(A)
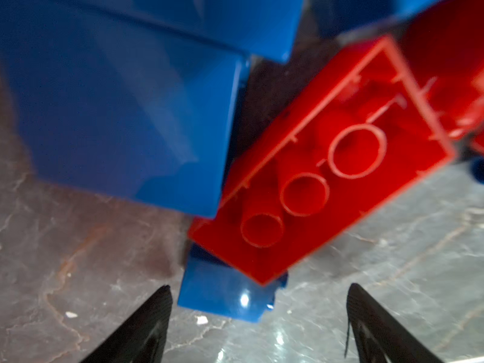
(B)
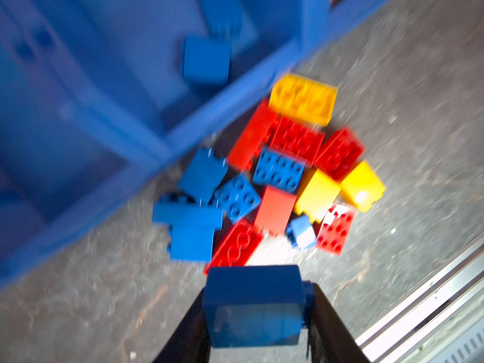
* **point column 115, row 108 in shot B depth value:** 11.9 cm
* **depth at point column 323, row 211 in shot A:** 5.9 cm
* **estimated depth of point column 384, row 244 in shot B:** 23.7 cm
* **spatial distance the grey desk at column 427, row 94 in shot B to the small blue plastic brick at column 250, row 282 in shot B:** 29.3 cm
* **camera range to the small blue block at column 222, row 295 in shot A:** 8.7 cm
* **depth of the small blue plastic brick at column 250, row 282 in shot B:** 7.8 cm
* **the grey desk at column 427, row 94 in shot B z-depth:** 22.2 cm
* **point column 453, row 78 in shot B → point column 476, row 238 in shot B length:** 19.4 cm
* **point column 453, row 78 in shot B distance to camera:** 22.1 cm
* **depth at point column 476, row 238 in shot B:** 24.0 cm
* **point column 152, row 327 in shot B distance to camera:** 23.7 cm
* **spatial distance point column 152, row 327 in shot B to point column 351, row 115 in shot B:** 31.7 cm
